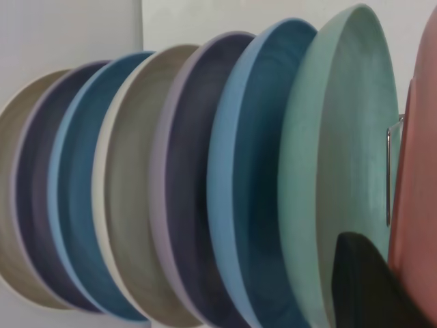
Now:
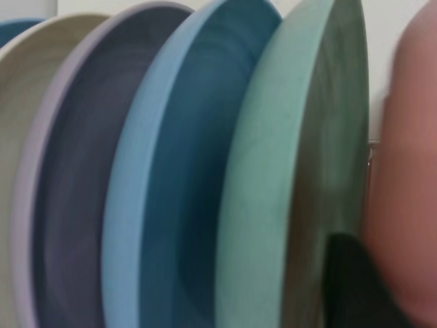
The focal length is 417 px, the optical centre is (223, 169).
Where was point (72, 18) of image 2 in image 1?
[170, 50]
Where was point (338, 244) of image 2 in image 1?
on the gripper
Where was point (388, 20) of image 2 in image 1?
[419, 20]
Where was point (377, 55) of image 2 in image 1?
[411, 50]
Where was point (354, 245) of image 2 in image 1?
on the gripper
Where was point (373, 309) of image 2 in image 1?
on the gripper
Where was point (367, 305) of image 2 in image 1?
on the gripper
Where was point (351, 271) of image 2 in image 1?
on the gripper
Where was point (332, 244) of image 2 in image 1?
on the gripper
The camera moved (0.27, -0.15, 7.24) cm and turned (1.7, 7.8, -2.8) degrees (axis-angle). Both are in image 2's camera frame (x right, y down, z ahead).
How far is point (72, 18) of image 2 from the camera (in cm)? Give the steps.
Same point in image 1: (170, 50)
Lens distortion: small
Without the rotation = (170, 50) rotated by (-1.7, -7.8, 2.8) degrees = (117, 56)
Shift in x = 117 - 72 = 45 px
Pixels from centre = 117 - 223 = -106 px
Depth = (focal length · move right - pixels from centre · move ahead) / shift = (417 · 0.27 - (-106) · 7.24) / 45 = (112.59 - (-767.44)) / 45 = 880.03 / 45 = 19.6 cm
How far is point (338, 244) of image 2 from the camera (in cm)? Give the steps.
Same point in image 1: it moves with the camera, so can't triangulate
Depth by eye ≈ 11.6 cm
